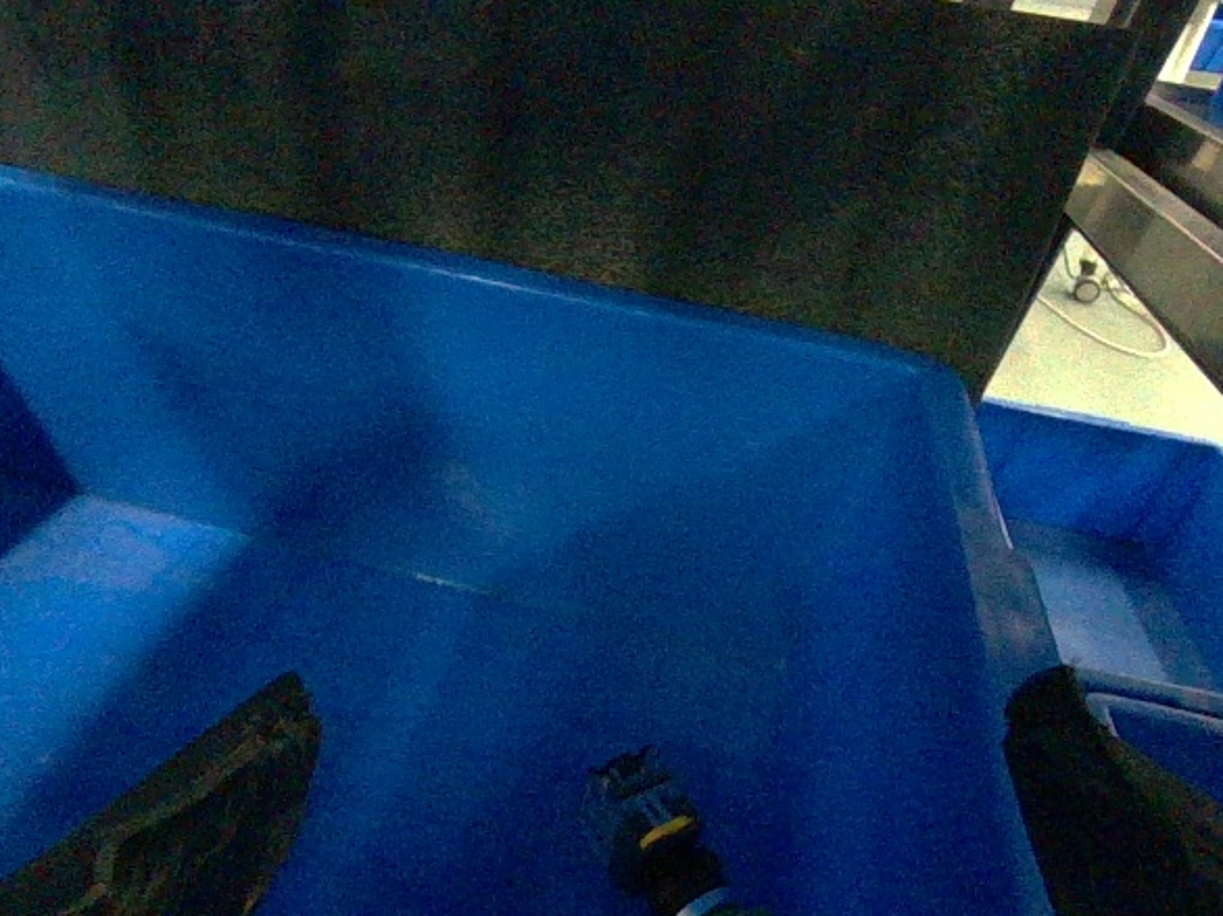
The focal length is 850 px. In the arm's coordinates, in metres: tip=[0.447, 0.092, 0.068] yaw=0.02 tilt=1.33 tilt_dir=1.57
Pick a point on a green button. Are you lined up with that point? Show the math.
Green button: at (675, 873)
Going straight down, the gripper lands: below the image
Error right in the image ≈ 0.030 m
Error up in the image ≈ 0.064 m
Image right, in the arm's axes = (cos(yaw), sin(yaw)) = (cos(0.02), sin(0.02)) = (1.000, 0.020)
Image up, in the arm's axes = (-sin(yaw), cos(yaw)) = (-0.020, 1.000)
Move = error right · image right + error up · image up = 0.030 · (1.000, 0.020) + 0.064 · (-0.020, 1.000) = (0.029, 0.065) m
Target = tip + move = (0.447, 0.092) + (0.029, 0.065) = (0.476, 0.157) m
Distance to move = √(0.029² + 0.065²) = 0.071 m
Lined up (within 0.02 m)? 0.071 ≥ 0.02, so no
